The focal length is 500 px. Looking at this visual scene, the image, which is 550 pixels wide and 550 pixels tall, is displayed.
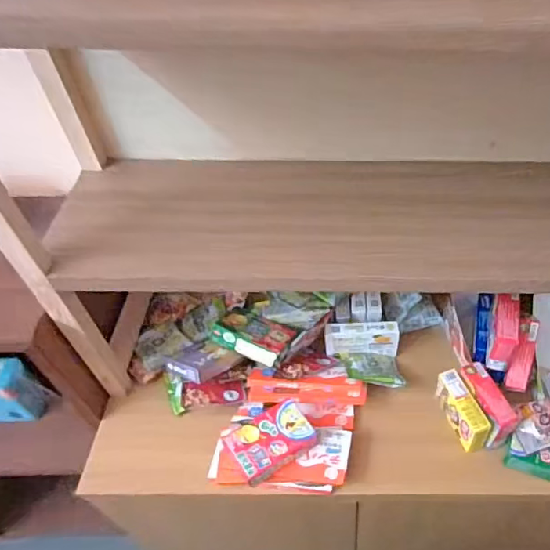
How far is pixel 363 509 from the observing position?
129.5 cm

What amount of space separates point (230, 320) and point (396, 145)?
0.460 meters

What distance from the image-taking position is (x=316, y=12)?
813 mm

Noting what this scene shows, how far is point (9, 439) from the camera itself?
1.524 meters

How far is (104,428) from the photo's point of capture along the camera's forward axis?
0.983 m

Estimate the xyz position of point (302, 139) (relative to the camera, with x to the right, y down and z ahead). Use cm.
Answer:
(6.2, -24.7, 97.4)

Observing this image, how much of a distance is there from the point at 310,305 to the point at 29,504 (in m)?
1.161

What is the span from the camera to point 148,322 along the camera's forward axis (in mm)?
1143

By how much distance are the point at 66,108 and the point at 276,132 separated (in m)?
0.336

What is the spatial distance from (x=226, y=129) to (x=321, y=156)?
180 mm

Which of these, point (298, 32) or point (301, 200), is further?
point (301, 200)

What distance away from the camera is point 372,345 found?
99.0 centimetres

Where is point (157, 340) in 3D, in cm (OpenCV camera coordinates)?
(-23.2, 14.2, 107.7)

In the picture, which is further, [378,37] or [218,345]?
[218,345]

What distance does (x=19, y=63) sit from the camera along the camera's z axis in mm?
894

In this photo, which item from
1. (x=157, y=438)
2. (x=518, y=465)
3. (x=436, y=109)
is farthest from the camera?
(x=157, y=438)

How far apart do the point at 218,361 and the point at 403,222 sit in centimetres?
46.3

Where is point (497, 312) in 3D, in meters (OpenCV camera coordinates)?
(0.416, 0.069, 0.866)

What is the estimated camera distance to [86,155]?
95.7 cm

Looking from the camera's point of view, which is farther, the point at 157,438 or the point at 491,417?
the point at 157,438

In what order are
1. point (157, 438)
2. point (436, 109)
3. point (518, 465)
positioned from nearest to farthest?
point (518, 465) → point (436, 109) → point (157, 438)

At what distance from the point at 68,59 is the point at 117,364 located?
0.513 m

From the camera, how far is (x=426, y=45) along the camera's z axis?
2.716 ft
